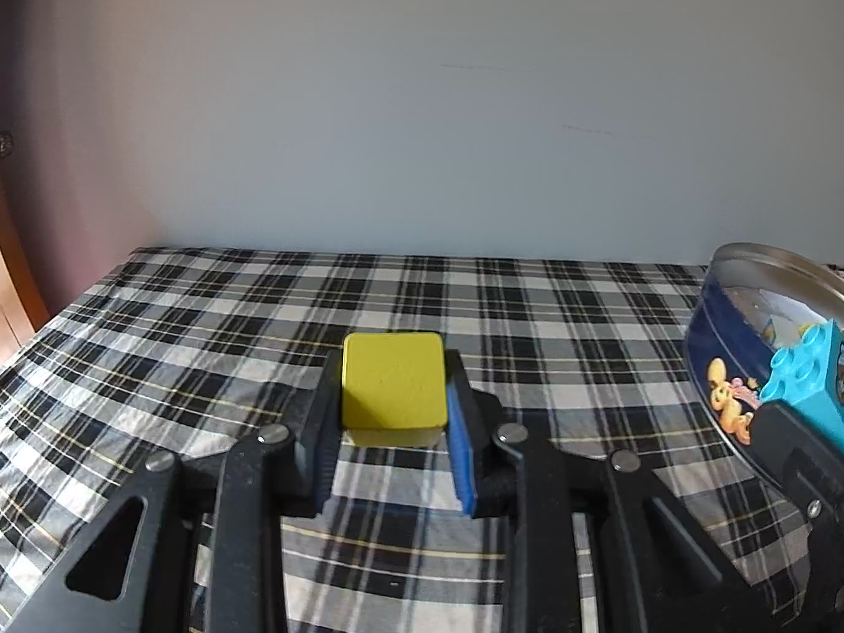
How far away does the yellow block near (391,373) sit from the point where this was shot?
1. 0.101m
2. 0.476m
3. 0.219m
1.

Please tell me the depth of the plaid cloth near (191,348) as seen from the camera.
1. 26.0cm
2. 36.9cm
1.

